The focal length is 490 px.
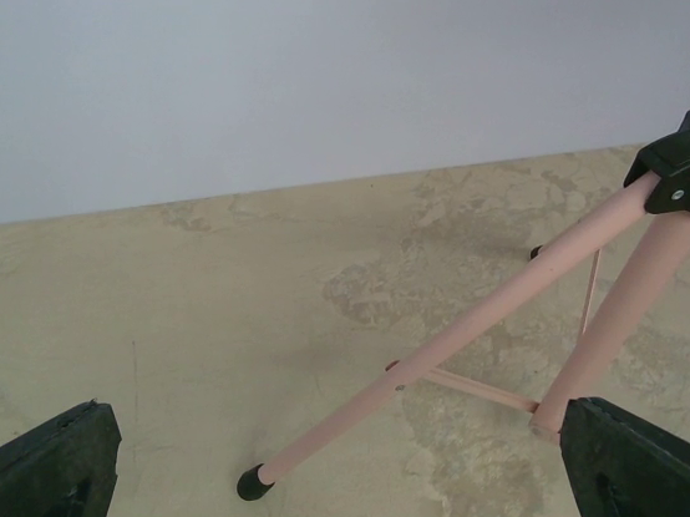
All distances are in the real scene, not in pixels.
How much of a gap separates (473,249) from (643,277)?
0.971ft

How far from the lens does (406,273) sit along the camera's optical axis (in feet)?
1.626

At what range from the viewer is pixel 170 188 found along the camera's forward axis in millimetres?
554

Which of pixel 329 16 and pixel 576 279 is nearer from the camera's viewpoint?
pixel 329 16

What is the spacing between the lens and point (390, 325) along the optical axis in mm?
449

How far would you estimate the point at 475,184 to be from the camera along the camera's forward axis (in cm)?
60.5

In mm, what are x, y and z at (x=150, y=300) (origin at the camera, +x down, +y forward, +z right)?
(41, 460, -186)

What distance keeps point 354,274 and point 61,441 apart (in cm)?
42.0

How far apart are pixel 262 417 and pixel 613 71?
1.861 ft

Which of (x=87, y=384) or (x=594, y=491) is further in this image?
(x=87, y=384)

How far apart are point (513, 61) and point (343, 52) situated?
0.656 feet

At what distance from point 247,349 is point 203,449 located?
0.092 metres

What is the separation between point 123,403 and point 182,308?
101 mm

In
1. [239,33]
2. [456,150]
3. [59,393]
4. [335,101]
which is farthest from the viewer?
[456,150]

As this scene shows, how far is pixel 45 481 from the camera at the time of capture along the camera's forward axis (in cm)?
7.2

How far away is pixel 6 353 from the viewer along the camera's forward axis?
0.413 meters

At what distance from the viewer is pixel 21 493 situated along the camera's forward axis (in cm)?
6.7

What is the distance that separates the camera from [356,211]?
1.846 feet

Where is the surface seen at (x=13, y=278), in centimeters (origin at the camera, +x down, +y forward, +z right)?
(2.0, 47.5, -33.3)

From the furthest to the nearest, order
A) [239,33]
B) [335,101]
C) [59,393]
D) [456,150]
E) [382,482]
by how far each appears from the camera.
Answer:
[456,150] → [335,101] → [239,33] → [59,393] → [382,482]

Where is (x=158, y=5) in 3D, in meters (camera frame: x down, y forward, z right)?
(-0.223, 0.421, -0.165)

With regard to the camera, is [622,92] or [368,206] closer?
[368,206]

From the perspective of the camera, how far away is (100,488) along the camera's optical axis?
8.8cm
